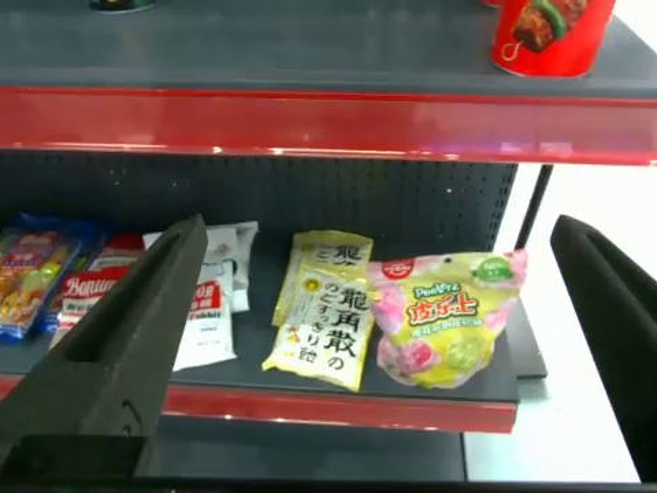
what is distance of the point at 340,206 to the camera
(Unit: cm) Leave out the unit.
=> 74.8
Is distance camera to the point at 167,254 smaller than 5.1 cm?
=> no
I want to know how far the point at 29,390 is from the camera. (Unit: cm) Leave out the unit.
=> 7.2
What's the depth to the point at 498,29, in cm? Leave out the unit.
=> 28.1
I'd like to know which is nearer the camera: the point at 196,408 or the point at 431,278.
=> point at 431,278
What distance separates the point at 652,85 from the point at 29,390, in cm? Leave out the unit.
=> 33.2
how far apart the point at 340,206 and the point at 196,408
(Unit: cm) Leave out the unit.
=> 37.4
